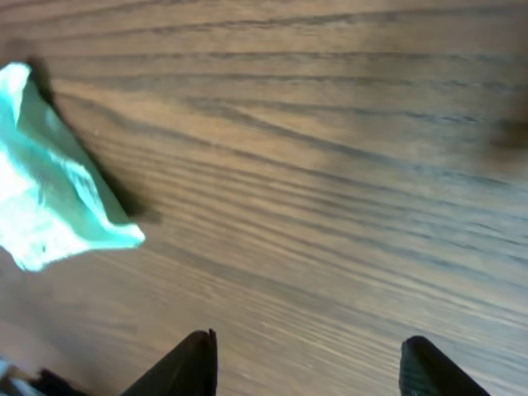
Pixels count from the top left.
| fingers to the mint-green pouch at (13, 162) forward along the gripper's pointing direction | 3.3 inches |
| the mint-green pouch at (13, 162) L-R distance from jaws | left: 4.4 inches |
